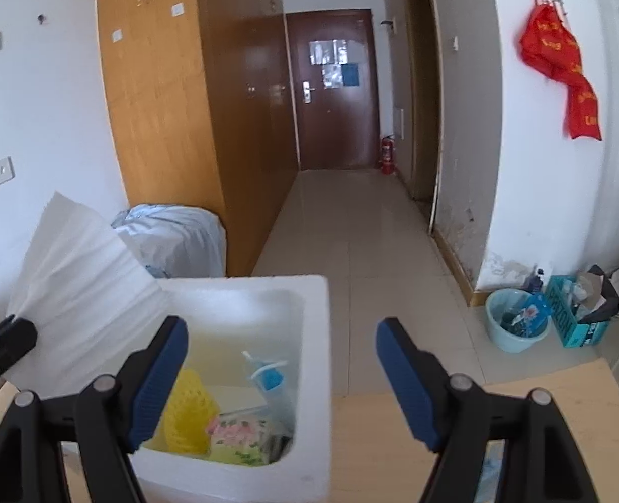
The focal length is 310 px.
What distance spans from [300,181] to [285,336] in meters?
3.309

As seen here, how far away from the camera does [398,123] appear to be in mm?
3092

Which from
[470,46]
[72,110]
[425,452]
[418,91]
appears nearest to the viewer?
[425,452]

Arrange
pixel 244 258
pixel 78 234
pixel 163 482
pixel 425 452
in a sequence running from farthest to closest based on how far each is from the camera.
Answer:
1. pixel 244 258
2. pixel 425 452
3. pixel 78 234
4. pixel 163 482

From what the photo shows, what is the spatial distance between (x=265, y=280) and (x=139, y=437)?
0.631ft

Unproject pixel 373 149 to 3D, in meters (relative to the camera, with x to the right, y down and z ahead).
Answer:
(0.806, -1.246, 3.618)

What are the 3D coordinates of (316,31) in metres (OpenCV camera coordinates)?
(0.142, -2.556, 2.948)

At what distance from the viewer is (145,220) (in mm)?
1362

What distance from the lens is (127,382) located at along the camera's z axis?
7.2 centimetres

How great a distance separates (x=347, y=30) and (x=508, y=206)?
9.684 feet

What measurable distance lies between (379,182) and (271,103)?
150.9 centimetres

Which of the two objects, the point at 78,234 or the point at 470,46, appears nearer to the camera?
the point at 78,234

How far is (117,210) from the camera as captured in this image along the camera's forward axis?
139.5cm

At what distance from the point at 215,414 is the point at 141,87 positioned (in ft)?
4.887

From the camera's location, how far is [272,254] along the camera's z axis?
2.082 meters

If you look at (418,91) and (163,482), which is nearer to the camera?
(163,482)

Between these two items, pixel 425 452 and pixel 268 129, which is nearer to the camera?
pixel 425 452

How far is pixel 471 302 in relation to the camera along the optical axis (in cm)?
145.7

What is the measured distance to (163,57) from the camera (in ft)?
3.558

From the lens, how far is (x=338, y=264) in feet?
6.344

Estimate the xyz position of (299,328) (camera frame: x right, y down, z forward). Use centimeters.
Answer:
(-0.7, 5.9, 23.0)

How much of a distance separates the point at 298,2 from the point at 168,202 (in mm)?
3047

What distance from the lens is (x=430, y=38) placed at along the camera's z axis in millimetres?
1921
